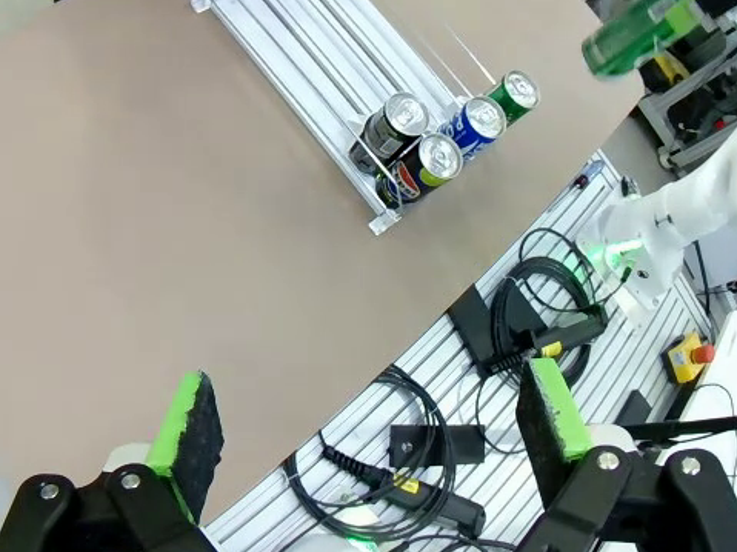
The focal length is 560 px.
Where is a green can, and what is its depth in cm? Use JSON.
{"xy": [519, 94], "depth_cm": 61.1}
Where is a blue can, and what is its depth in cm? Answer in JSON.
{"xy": [477, 125], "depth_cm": 57.7}
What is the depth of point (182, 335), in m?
0.549
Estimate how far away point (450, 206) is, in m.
0.705
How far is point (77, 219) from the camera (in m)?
0.547
